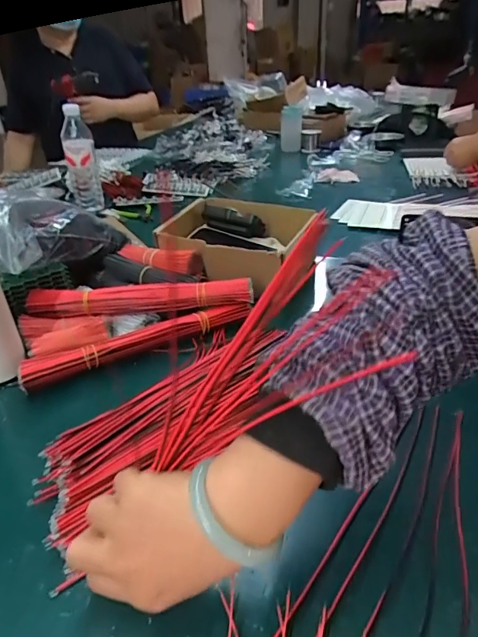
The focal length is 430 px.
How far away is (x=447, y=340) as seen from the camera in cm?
26.9

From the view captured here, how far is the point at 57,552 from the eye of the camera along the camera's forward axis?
338 millimetres

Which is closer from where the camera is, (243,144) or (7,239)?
(7,239)

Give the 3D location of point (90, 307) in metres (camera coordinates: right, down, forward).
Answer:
(-0.196, -0.015, 0.574)

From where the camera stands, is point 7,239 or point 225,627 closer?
point 225,627

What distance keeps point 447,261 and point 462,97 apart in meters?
1.638

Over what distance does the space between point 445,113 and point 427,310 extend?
157.1 cm

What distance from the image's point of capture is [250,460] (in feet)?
0.834

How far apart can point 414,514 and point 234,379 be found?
0.204 meters

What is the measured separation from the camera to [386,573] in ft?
1.023

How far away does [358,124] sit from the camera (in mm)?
1703

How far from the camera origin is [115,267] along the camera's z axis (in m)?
0.654

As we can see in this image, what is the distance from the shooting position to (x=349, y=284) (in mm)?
295

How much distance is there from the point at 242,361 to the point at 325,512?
0.180 m

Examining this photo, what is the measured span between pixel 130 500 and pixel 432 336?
0.694ft

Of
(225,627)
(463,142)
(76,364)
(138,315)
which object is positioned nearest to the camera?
(225,627)

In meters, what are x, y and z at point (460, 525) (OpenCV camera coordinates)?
(0.174, 0.162, 0.339)

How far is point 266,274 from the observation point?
2.103ft

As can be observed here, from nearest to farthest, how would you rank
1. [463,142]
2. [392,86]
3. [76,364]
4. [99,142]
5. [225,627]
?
[225,627] < [76,364] < [463,142] < [99,142] < [392,86]

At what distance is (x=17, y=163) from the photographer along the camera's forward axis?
1.629 m

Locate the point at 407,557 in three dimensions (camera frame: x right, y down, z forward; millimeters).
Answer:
(124, 177, 320)

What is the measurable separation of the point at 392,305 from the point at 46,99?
1.598m

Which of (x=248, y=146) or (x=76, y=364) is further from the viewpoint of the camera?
(x=248, y=146)
